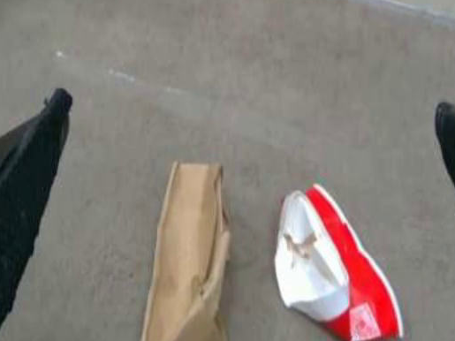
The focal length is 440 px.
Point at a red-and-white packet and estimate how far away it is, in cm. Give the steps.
Pixel: (331, 279)
Opposite edges: (285, 305), (365, 252)
Apparent size = √((365 - 285)² + (305 - 252)²) = 96 px
True size ≈ 10.2 cm
Depth = focal length · true size / apparent size = 440 · 10.2 / 96 = 46.8 cm
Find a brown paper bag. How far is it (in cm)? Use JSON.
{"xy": [184, 334], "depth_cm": 37.5}
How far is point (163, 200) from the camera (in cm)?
53.6
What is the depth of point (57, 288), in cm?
44.6
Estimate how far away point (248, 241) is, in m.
0.510
